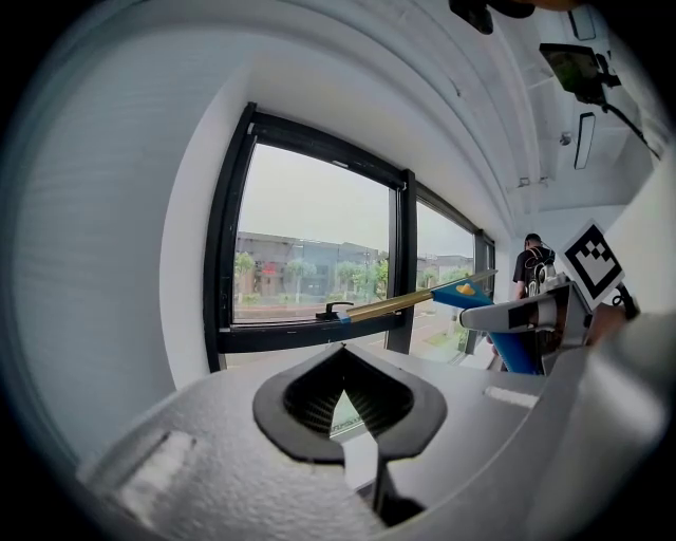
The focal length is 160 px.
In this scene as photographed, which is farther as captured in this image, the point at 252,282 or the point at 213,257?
the point at 252,282

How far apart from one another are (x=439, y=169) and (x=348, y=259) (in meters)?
0.806

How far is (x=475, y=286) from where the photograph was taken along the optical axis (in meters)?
0.183

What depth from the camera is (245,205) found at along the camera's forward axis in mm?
535

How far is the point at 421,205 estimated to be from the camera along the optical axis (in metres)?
1.048

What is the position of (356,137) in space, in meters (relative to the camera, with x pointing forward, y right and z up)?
(0.649, 0.081, 0.630)

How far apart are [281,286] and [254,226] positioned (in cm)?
25.6

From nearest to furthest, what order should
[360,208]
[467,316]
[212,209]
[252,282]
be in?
[467,316]
[212,209]
[252,282]
[360,208]

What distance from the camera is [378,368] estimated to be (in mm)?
72

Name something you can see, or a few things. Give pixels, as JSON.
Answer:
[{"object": "squeegee", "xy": [407, 305]}]

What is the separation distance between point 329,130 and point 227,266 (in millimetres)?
724

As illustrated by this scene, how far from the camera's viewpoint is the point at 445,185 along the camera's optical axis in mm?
952

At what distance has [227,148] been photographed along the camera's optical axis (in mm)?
393

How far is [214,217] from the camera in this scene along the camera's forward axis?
39.7 centimetres

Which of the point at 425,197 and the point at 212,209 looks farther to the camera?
the point at 425,197

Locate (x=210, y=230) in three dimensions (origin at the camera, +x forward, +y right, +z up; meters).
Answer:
(0.392, -0.383, 0.108)

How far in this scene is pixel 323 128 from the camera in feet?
1.949

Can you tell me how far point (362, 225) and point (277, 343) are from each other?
2.207 ft
